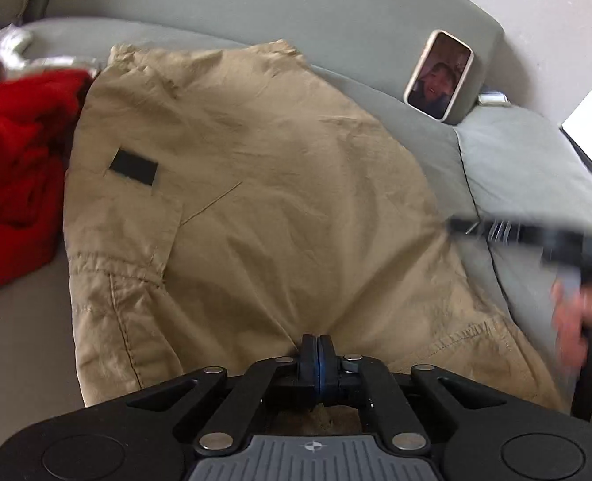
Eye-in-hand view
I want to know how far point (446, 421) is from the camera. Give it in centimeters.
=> around 6 cm
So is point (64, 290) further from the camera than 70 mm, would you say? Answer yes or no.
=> yes
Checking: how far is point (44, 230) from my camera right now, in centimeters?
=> around 15 cm
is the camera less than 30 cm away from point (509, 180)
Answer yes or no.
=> no
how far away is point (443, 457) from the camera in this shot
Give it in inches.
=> around 2 in
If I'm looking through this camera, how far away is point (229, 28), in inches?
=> around 18 in
